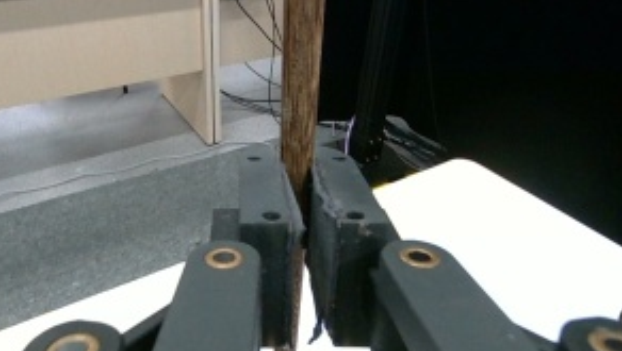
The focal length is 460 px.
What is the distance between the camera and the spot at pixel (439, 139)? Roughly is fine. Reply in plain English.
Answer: Measured from the camera, the spot at pixel (439, 139) is 1.6 m away.
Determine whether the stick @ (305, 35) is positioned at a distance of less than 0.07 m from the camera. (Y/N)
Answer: N
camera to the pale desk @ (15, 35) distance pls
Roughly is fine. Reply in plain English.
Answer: The depth of the pale desk @ (15, 35) is 1.2 m.
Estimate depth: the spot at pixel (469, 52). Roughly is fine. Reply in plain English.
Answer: Seen from the camera, the spot at pixel (469, 52) lies at a depth of 1.4 m.
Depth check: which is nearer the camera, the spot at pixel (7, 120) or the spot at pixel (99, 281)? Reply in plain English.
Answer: When the spot at pixel (7, 120) and the spot at pixel (99, 281) are compared by distance to the camera, the closer is the spot at pixel (99, 281).
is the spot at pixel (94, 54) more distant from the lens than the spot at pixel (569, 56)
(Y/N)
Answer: Y
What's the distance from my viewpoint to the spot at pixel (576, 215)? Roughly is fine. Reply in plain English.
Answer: The scene depth at the spot at pixel (576, 215) is 1.3 m.
